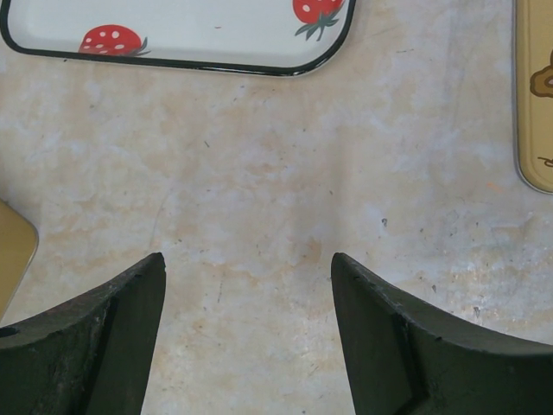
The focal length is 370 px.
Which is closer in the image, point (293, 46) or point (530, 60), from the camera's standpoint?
point (530, 60)

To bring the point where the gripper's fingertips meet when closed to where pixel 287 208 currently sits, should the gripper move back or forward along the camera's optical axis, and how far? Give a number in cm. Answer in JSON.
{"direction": "forward", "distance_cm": 14.6}

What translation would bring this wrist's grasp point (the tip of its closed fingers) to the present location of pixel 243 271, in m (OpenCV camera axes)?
(-0.016, 0.030, 0.151)

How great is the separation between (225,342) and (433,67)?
26.2 centimetres

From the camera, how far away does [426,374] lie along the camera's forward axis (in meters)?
0.07

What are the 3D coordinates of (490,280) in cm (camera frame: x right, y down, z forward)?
(14.4, 4.9, 25.6)

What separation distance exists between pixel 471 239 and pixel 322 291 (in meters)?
0.11

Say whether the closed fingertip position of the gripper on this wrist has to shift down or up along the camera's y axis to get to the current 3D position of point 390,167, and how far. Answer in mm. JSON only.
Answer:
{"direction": "up", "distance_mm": 51}

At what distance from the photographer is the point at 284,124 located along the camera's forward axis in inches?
11.84

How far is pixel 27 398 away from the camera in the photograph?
2.17 inches

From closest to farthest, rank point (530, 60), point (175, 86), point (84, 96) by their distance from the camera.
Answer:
point (530, 60)
point (175, 86)
point (84, 96)

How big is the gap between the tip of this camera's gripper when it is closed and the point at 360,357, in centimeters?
5.7

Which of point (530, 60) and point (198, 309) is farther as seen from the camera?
point (198, 309)

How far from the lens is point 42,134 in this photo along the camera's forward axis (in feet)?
1.18

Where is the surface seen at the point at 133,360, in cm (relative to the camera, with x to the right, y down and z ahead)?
(-4.1, 4.4, 10.5)

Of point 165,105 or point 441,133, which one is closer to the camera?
point 441,133

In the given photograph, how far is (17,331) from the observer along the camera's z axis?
0.236ft

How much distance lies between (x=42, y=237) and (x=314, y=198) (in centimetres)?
26.6

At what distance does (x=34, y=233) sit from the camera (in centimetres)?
34.9

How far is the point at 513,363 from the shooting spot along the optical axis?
47 mm

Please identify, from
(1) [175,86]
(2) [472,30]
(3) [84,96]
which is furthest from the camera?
(3) [84,96]

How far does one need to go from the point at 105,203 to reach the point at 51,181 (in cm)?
6.9

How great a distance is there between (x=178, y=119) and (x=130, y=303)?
0.25 meters

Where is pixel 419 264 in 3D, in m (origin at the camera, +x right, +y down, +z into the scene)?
(0.101, 0.041, 0.268)

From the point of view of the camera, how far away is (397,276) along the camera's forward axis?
0.27 m

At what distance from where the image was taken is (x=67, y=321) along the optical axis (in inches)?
3.08

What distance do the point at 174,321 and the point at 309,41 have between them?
254mm
